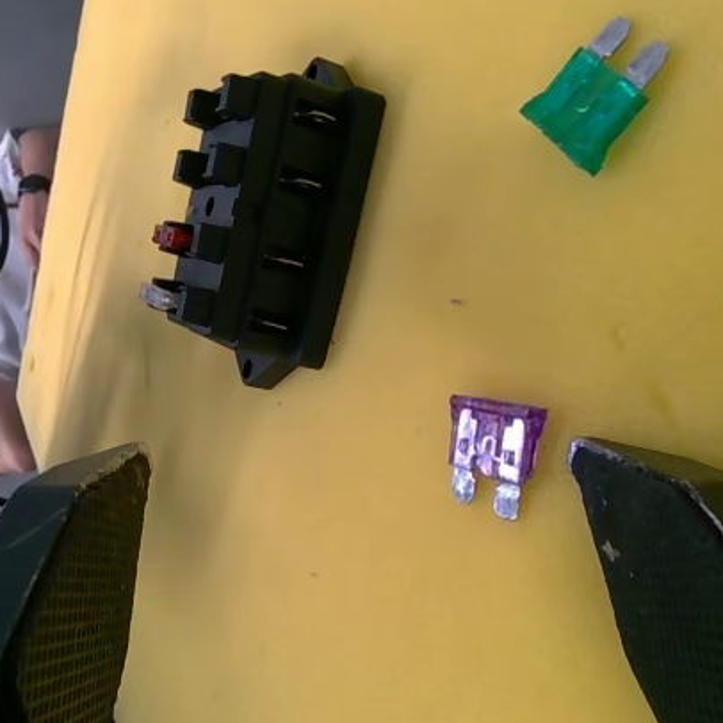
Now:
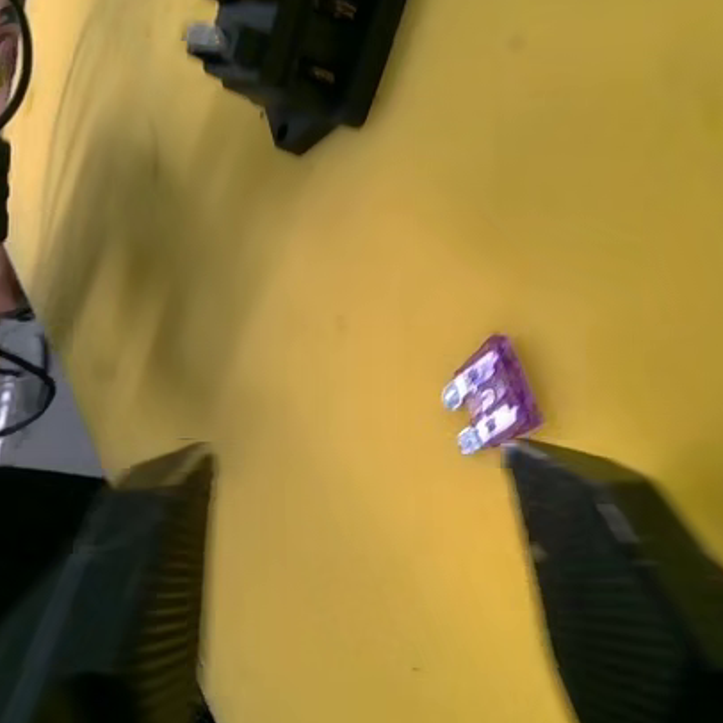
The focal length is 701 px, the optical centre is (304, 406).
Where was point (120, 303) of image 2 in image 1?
hidden
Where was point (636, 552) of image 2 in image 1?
on the gripper
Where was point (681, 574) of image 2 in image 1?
on the gripper
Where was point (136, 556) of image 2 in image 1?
on the gripper
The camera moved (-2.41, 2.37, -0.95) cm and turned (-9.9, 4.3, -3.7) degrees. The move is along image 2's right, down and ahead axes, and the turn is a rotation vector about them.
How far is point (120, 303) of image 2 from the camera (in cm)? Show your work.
In image 1: hidden, so can't triangulate
Depth by eye ≈ 32.1 cm
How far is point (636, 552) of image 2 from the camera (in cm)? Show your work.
In image 1: it moves with the camera, so can't triangulate
Depth by eye ≈ 6.8 cm
